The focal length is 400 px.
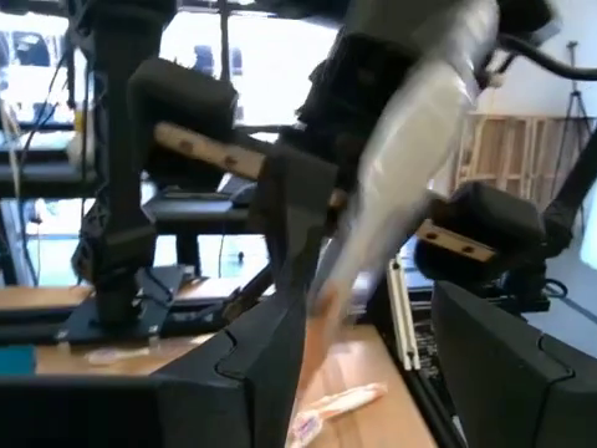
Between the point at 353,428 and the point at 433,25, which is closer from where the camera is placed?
the point at 433,25

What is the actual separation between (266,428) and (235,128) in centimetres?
14.0

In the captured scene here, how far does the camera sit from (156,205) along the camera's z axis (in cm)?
91.2

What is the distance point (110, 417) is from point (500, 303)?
2.166 ft

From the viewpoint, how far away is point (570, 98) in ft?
10.21

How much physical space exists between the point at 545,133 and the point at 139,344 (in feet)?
11.97

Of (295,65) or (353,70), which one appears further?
(295,65)

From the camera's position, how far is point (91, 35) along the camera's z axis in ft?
1.28

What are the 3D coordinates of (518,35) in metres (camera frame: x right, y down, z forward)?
(0.108, -0.093, 0.189)

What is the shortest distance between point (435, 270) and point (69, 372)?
46.2 cm

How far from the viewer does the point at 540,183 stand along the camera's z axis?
11.058ft

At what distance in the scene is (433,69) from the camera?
0.14 m

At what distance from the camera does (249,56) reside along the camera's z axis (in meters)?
2.94

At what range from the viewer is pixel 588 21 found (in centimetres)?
278.9

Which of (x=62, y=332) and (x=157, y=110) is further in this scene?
(x=62, y=332)

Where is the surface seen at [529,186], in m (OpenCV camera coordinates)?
(2.034, -0.335, 3.382)

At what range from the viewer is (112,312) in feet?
1.77
